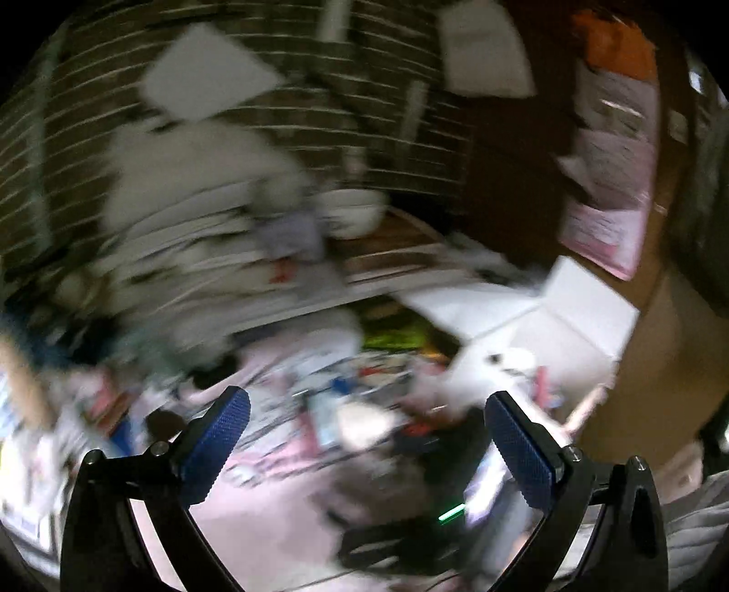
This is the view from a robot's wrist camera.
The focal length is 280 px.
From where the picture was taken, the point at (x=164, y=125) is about 37.1 centimetres away.
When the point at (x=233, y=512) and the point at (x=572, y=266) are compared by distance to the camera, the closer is the point at (x=233, y=512).
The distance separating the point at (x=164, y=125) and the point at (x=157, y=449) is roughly 62.9 centimetres.
